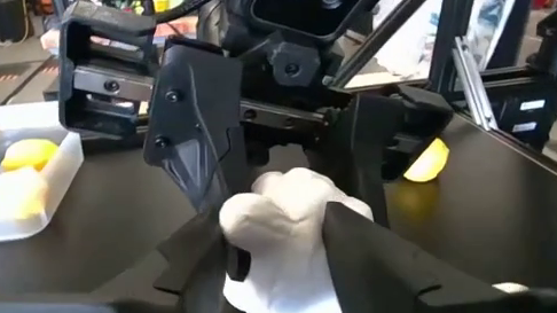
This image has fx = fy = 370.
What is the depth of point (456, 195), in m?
0.41
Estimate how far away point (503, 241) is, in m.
0.34
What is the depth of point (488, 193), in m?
0.41
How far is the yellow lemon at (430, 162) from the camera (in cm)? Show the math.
True span ≈ 5.3 cm
Edge pixels: (414, 181), (446, 146)
Apparent span = √((446 − 414)² + (181 − 146)²) = 47 px
Depth = focal length × true span / apparent span = 370 × 5.3 / 47 = 41.7 cm
